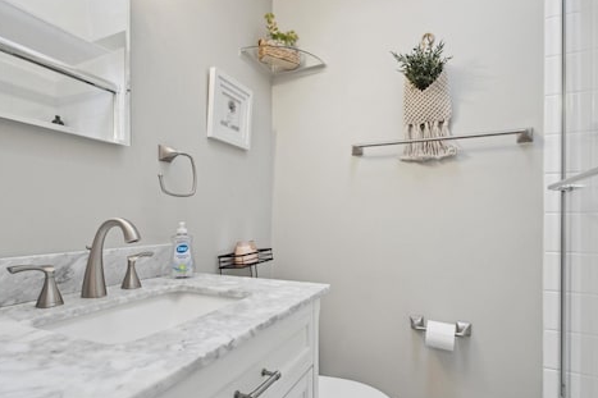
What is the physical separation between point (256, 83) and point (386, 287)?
1.23 meters

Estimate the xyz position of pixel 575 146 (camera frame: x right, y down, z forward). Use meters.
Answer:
(1.05, -0.19, 1.34)

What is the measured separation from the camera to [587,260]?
1.26 meters

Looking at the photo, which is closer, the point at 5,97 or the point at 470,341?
the point at 5,97

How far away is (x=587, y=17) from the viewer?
1331 millimetres

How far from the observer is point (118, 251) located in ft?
3.48

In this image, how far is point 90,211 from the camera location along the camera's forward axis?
102cm

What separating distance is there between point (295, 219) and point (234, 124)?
23.3 inches

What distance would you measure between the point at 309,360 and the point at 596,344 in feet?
3.42

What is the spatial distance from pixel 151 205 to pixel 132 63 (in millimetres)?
472

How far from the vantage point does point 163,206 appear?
128cm

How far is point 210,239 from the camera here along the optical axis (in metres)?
1.51

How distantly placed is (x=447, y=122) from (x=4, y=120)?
1543 mm

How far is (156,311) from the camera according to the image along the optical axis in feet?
3.27

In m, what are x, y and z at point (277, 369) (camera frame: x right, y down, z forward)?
(-0.05, 0.41, 0.81)

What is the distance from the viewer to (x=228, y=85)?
161cm

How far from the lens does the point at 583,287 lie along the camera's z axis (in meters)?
1.27

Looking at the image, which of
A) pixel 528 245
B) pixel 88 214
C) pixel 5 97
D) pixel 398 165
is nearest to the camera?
pixel 5 97

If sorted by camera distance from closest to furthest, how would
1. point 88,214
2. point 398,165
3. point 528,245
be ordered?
point 88,214 < point 528,245 < point 398,165

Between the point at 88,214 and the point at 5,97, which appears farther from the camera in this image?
the point at 88,214

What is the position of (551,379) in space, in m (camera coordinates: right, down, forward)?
(1.01, 0.73, 1.36)

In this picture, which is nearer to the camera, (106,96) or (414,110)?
(106,96)

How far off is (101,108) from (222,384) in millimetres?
878
